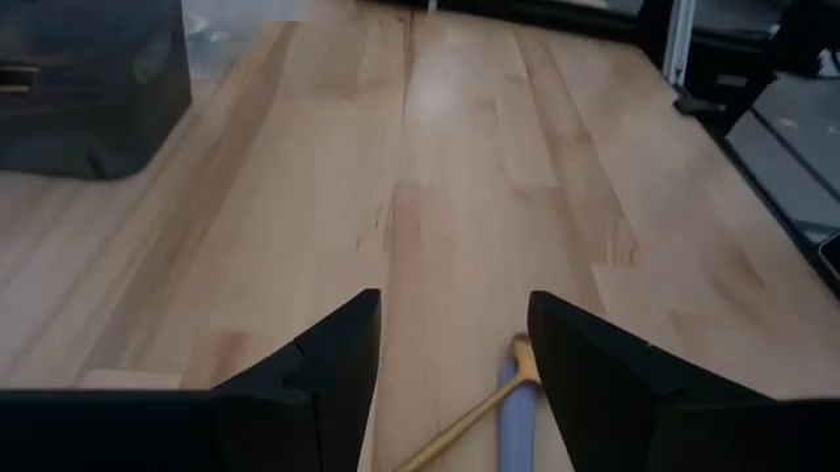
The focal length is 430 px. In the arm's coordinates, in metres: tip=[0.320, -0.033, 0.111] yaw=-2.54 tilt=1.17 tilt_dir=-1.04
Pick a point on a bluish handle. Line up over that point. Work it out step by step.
Bluish handle: pixel (516, 418)
Where the gripper would land: below the image
Error right in the image ≈ 0.055 m
Error up in the image ≈ 0.027 m
Image right, in the arm's axes = (cos(yaw), sin(yaw)) = (cos(-2.54), sin(-2.54)) = (-0.824, -0.566)
Image up, in the arm's axes = (-sin(yaw), cos(yaw)) = (0.566, -0.824)
Move = error right × image right + error up × image up = 0.055 × (-0.824, -0.566) + 0.027 × (0.566, -0.824) = (-0.030, -0.053) m
Target = tip + move = (0.320, -0.033) + (-0.030, -0.053) = (0.290, -0.086) m
Length of the move = √((-0.030)² + (-0.053)²) = 0.061 m
Lined up to begin with (within 0.02 m)? 0.061 ≥ 0.02, so no
